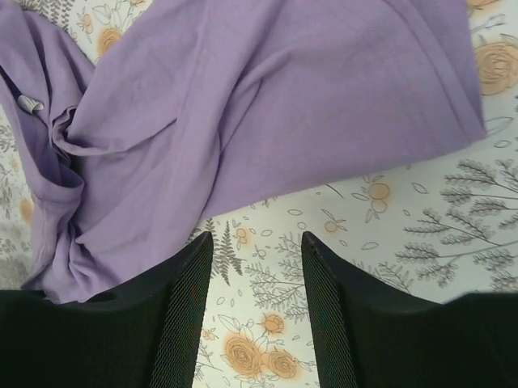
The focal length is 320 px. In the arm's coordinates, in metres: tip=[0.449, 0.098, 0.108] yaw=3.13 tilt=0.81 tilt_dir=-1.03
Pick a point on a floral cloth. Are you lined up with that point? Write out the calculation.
Floral cloth: pixel (430, 226)
Where the gripper would land if it went straight down: (321, 201)
Error right in the image ~ 0.071 m
Error up in the image ~ -0.009 m
Image right, in the arm's axes = (cos(yaw), sin(yaw)) = (cos(3.13), sin(3.13)) = (-1.000, 0.012)
Image up, in the arm's axes = (-sin(yaw), cos(yaw)) = (-0.012, -1.000)
Move = error right * image right + error up * image up = 0.071 * (-1.000, 0.012) + (-0.009) * (-0.012, -1.000) = (-0.071, 0.010) m
Target = tip + move = (0.449, 0.098) + (-0.071, 0.010) = (0.378, 0.108) m
Distance to move = sqrt((-0.071)**2 + 0.010**2) = 0.072 m
Lined up (within 0.02 m)? 0.072 >= 0.02, so no
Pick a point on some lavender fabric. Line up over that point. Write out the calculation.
Lavender fabric: pixel (225, 105)
Where the gripper would land if it went straight down: (321, 201)
Error right in the image ~ -0.077 m
Error up in the image ~ 0.069 m
Image right, in the arm's axes = (cos(yaw), sin(yaw)) = (cos(3.13), sin(3.13)) = (-1.000, 0.012)
Image up, in the arm's axes = (-sin(yaw), cos(yaw)) = (-0.012, -1.000)
Move = error right * image right + error up * image up = -0.077 * (-1.000, 0.012) + 0.069 * (-0.012, -1.000) = (0.076, -0.070) m
Target = tip + move = (0.449, 0.098) + (0.076, -0.070) = (0.525, 0.028) m
Distance to move = sqrt(0.076**2 + (-0.070)**2) = 0.103 m
Already lined up (within 0.02 m)? 0.103 >= 0.02, so no
